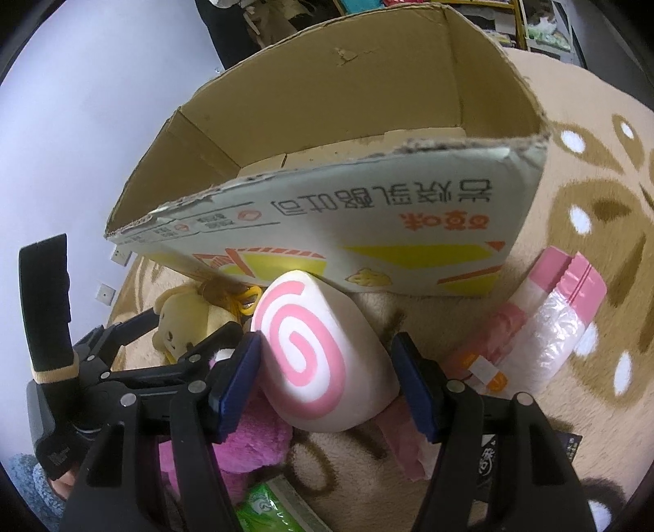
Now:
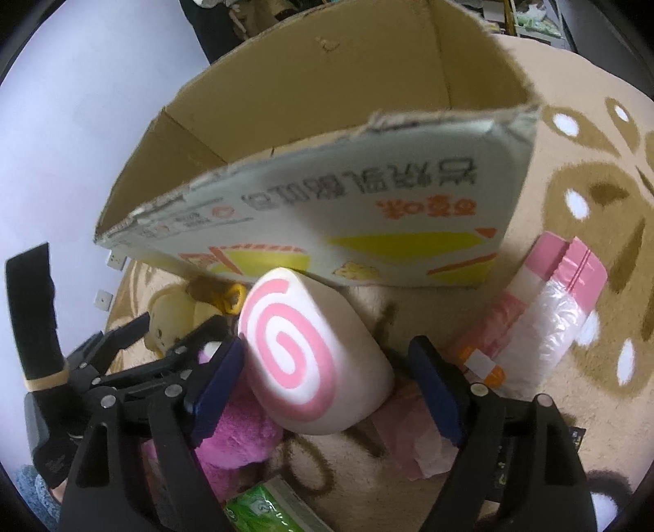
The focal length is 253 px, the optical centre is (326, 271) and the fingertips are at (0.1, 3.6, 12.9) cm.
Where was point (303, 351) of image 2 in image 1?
[315, 351]
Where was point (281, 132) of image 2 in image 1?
[295, 138]
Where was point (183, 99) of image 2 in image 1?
[199, 100]
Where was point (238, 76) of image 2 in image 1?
[255, 82]
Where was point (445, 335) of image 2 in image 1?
[450, 342]
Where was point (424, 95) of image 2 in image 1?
[436, 110]
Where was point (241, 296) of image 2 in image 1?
[258, 297]
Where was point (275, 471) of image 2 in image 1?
[277, 470]
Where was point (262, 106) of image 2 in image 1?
[278, 111]
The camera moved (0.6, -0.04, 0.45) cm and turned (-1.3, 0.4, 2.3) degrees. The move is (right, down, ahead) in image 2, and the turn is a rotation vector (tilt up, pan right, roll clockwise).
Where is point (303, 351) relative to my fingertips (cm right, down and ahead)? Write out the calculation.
In image 1: (315, 351)
Lens distortion: too large to triangulate
Depth by eye ≈ 9.6 cm
Right of the camera ≈ -0.9 cm
Down from the camera ≈ 3.2 cm
Offset = (right, down, depth) - fingertips = (-0.9, 3.2, 9.6) - (0.1, 3.6, 12.9) = (-1.0, -0.4, -3.3) cm
Is that point where the fingertips would close? maybe
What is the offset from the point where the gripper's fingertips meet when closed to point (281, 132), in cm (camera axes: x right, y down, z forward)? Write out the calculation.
In image 1: (295, 138)
Lens distortion: too large to triangulate
Depth by eye ≈ 20.8 cm
Right of the camera ≈ -4.2 cm
Down from the camera ≈ -13.0 cm
Offset = (right, down, depth) - fingertips = (-4.2, -13.0, 20.8) - (0.1, 3.6, 12.9) = (-4.3, -16.6, 7.9) cm
Is that point where the fingertips would close? no
